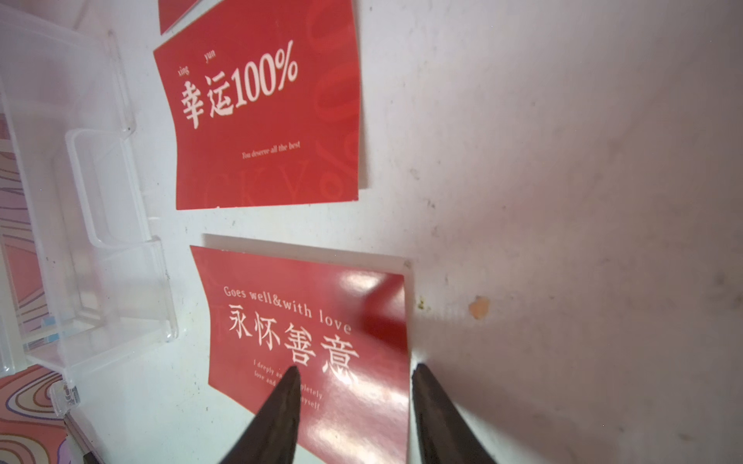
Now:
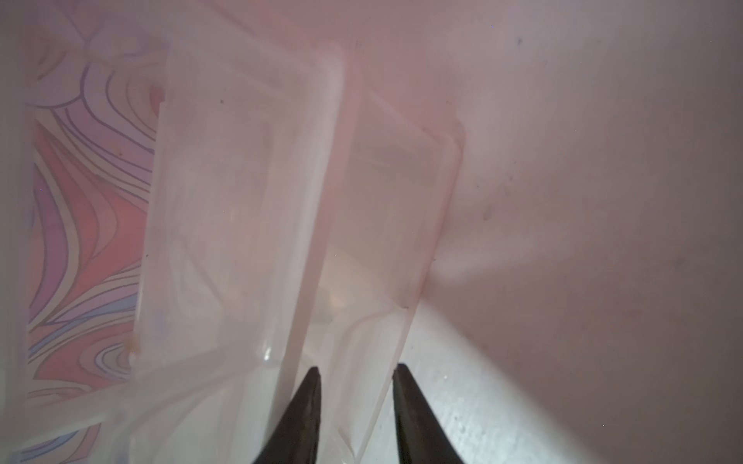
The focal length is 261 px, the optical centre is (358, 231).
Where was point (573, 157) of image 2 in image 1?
[121, 25]
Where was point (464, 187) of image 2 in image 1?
[111, 65]
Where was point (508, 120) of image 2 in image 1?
[107, 22]
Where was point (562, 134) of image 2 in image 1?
[117, 17]
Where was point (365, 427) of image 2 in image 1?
[131, 232]
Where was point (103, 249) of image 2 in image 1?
out of view
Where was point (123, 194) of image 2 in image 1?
out of view
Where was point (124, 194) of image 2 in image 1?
out of view
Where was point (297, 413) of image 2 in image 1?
on the gripper
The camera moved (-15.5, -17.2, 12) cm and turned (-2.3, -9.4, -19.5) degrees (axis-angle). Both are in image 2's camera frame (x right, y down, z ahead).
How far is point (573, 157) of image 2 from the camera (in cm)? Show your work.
Match in image 1: (121, 25)
Lens distortion: small, but non-square pixels can throw off triangulation
Depth by eye: about 8.7 cm
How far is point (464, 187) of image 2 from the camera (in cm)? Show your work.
Match in image 1: (111, 65)
Lens distortion: small, but non-square pixels can throw off triangulation
Depth by eye: about 11.2 cm
